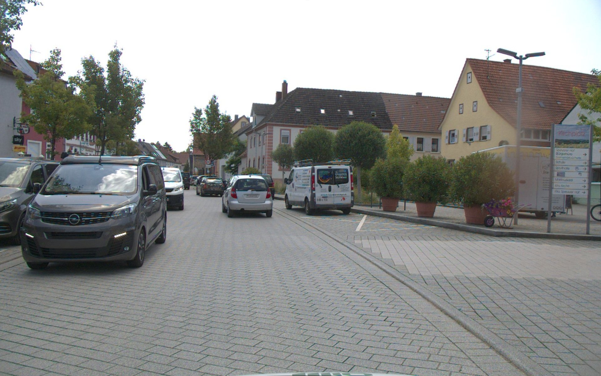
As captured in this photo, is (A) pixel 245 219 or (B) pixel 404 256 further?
(A) pixel 245 219

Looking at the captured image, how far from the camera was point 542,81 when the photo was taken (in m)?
50.3

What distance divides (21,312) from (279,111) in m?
53.1

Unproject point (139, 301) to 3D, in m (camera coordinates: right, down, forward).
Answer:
(-2.18, 1.46, 6.61)

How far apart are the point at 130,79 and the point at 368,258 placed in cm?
1651

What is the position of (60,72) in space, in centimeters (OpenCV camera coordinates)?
(-781, -340, 1609)

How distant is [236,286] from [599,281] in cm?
569

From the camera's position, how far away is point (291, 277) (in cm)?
824

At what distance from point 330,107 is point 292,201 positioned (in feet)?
126

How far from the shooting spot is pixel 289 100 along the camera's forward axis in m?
59.6

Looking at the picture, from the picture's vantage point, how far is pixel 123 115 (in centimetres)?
2299

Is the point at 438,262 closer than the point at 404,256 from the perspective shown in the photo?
Yes

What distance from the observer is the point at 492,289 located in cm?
733

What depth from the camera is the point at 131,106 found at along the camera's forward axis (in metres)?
22.7

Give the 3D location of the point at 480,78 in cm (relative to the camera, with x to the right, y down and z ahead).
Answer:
(1652, -959, 4762)

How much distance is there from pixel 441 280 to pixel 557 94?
48.6 meters

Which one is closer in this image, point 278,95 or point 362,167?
point 362,167

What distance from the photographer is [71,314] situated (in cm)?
599

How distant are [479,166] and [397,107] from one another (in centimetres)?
4791

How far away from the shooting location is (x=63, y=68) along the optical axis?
53.5 feet

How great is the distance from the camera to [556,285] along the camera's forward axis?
25.3 feet

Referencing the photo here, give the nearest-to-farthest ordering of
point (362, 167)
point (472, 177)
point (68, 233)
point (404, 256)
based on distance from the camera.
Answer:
1. point (68, 233)
2. point (404, 256)
3. point (472, 177)
4. point (362, 167)

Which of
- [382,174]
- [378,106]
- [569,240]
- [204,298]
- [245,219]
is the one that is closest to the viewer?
[204,298]
